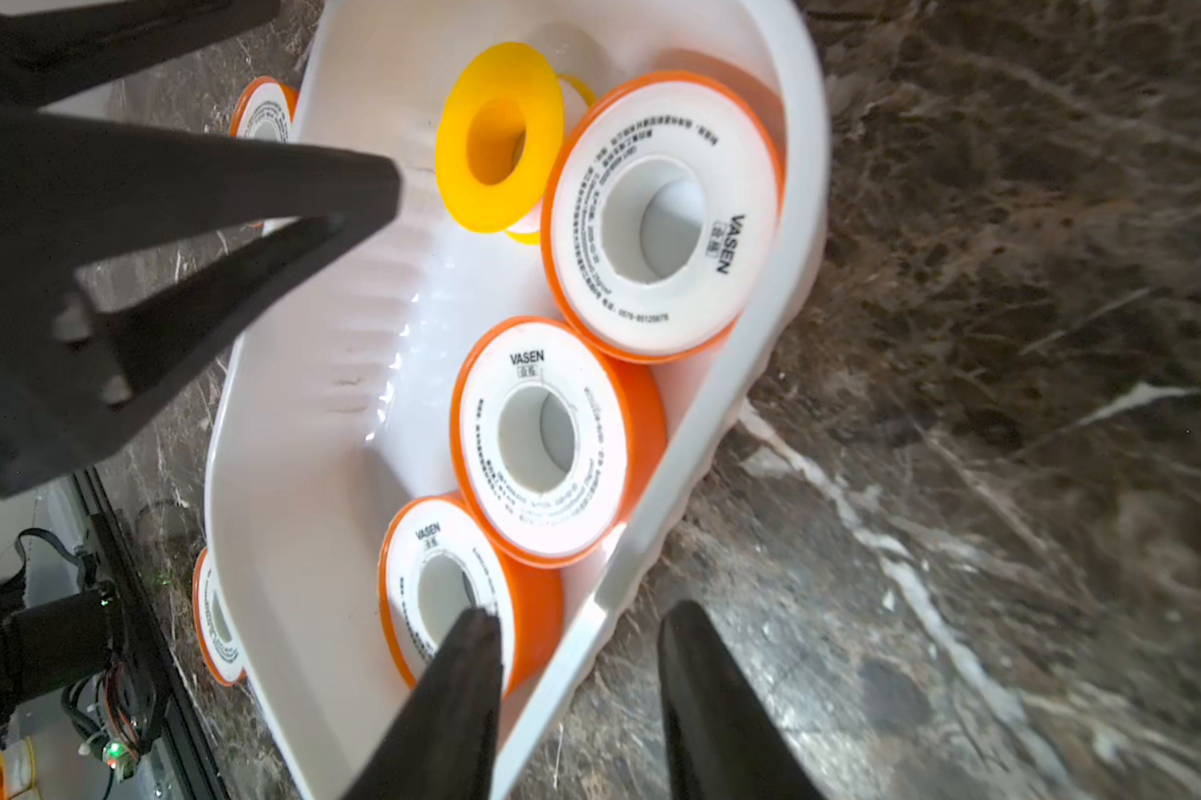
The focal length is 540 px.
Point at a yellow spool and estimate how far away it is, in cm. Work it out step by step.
Location: (504, 112)
Edges: (456, 221), (543, 57)
Apparent span = √((543 - 456)² + (221 - 57)²) = 186 px
True span ≈ 5.7 cm
Distance = focal length × true span / apparent span = 540 × 5.7 / 186 = 16.5 cm
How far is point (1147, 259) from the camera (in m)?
0.109
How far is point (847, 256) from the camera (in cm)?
14.1
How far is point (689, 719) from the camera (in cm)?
7.4
